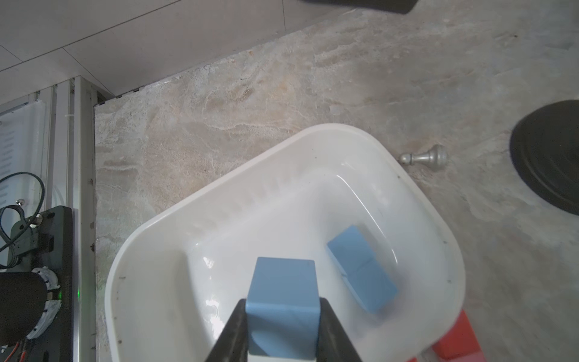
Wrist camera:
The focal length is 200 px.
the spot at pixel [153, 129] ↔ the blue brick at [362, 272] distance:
317 millimeters.
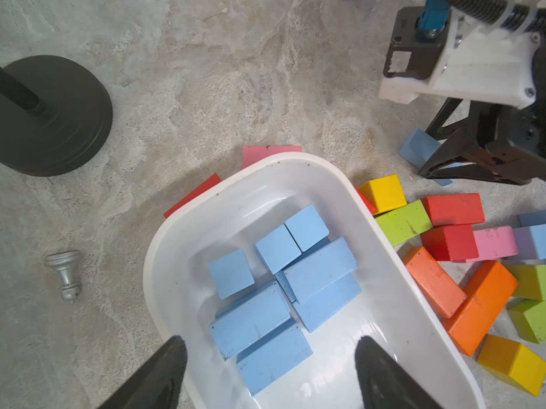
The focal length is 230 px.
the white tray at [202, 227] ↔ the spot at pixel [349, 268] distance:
129 millimeters.
